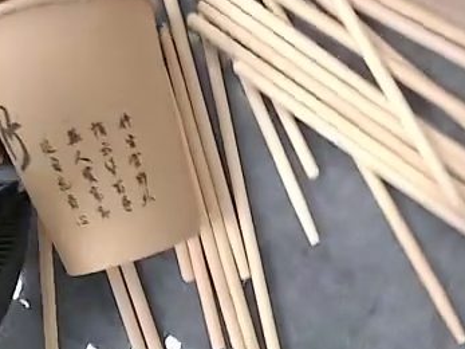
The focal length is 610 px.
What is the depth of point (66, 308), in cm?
27.7
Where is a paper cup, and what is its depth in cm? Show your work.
Location: (63, 63)
Edge pixels: (7, 151), (170, 98)
Apparent size = √((170 - 7)² + (151 - 98)²) = 171 px
Physical size ≈ 6.0 cm
Distance = focal length · physical size / apparent size = 610 · 6.0 / 171 = 21.4 cm
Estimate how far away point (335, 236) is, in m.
0.27
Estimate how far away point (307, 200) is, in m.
0.27
